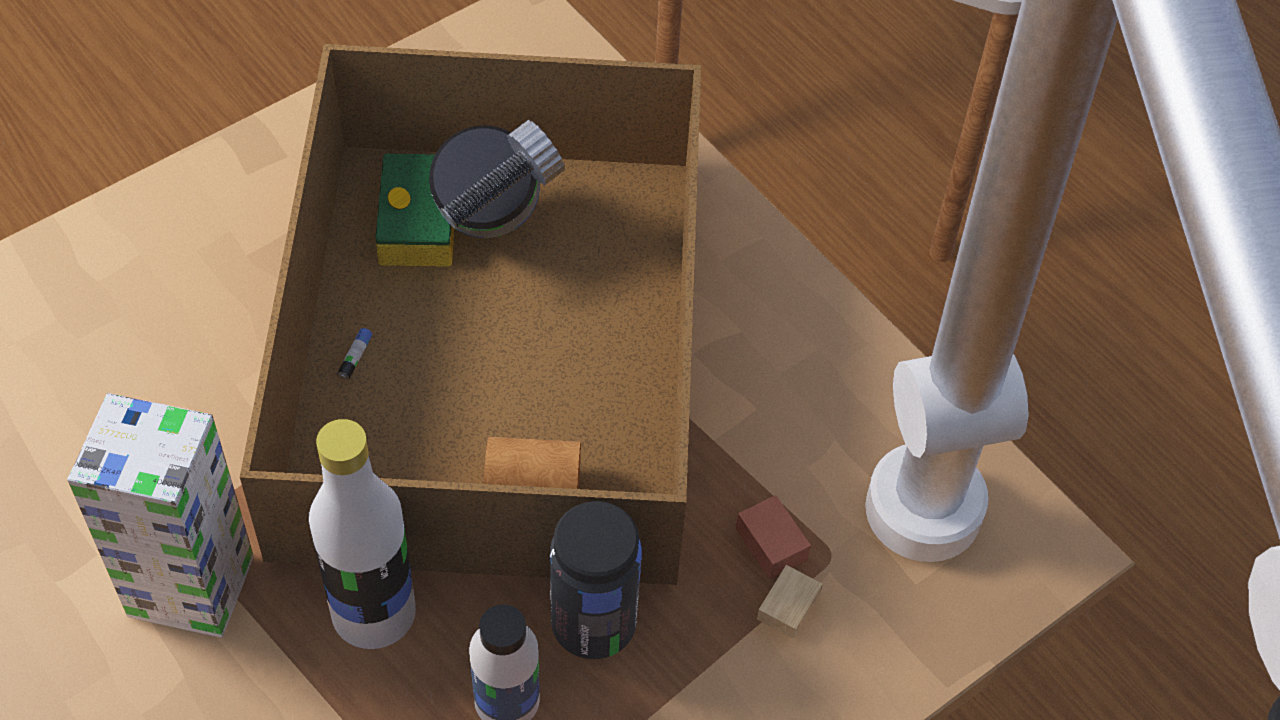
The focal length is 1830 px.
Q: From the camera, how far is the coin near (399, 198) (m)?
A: 1.47 m
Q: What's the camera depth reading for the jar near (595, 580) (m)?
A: 1.19 m
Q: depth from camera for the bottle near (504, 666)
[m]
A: 1.19 m
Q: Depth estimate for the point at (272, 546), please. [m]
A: 1.31 m
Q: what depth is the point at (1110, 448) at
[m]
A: 2.16 m
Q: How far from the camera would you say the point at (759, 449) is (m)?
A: 1.40 m
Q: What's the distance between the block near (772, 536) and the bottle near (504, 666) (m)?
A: 0.24 m
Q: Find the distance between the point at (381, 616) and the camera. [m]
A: 1.25 m
